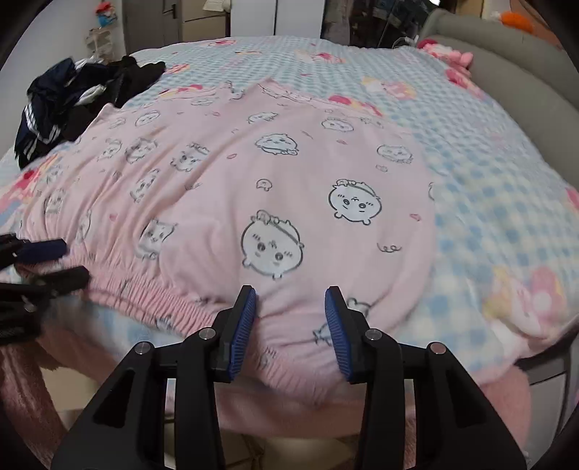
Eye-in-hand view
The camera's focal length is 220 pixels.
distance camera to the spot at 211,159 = 18.7 cm.
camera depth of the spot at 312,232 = 14.1 cm.
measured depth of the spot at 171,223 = 14.3 cm.
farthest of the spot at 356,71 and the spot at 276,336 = The spot at 356,71.
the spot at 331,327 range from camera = 9.9 cm.
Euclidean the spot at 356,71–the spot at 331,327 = 69.5 cm.
